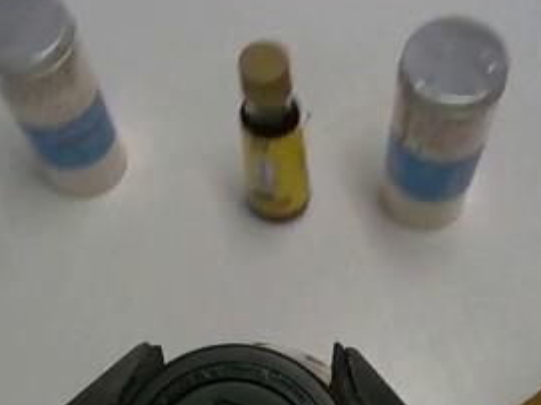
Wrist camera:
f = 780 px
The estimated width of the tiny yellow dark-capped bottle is 0.03 m.
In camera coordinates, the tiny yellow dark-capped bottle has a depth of 0.48 m.
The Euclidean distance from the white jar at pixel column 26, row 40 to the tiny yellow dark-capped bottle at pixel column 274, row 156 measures 0.16 m.
